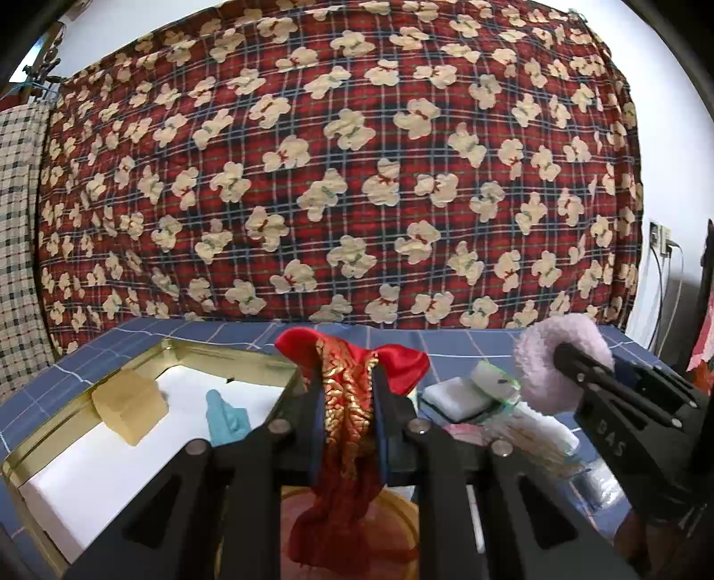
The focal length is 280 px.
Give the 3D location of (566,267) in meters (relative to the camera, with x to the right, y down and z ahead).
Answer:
(0.448, -0.079, 0.426)

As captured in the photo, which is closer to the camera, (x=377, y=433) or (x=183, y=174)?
(x=377, y=433)

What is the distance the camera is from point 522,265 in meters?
0.440

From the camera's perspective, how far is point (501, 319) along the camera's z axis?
47.6cm

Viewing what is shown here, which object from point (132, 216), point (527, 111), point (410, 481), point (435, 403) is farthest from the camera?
point (132, 216)

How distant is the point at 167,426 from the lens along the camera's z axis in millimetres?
204

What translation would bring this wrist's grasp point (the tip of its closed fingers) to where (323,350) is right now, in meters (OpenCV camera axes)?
(-0.010, -0.016, -0.020)

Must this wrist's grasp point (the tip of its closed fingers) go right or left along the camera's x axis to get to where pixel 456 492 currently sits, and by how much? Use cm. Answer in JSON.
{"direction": "right", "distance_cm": 2.5}

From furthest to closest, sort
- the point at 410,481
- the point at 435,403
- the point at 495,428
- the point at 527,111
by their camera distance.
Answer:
1. the point at 527,111
2. the point at 435,403
3. the point at 495,428
4. the point at 410,481

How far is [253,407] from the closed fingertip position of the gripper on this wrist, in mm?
171

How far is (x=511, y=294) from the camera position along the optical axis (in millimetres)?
460

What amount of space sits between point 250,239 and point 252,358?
23.0 cm

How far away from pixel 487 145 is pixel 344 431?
488 millimetres

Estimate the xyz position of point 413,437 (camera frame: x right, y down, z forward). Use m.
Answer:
(0.019, 0.038, 0.071)

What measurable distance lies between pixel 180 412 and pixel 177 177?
40.0 cm

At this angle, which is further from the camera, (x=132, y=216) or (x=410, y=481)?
(x=132, y=216)

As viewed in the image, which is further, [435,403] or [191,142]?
[191,142]

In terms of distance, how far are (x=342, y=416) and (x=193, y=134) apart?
511mm

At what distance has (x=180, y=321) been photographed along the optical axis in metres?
0.481

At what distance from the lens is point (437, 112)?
34.1 centimetres

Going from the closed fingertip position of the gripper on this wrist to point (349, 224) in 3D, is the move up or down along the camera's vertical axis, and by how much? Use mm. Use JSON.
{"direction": "up", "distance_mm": 162}

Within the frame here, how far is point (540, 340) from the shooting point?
0.513 feet

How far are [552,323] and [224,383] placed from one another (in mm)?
327

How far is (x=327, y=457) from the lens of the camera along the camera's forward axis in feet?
0.297

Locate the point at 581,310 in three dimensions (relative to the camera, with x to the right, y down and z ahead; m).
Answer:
(0.529, 0.012, 0.455)

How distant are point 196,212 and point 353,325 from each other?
34.6 cm

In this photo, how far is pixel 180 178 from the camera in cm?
38.4
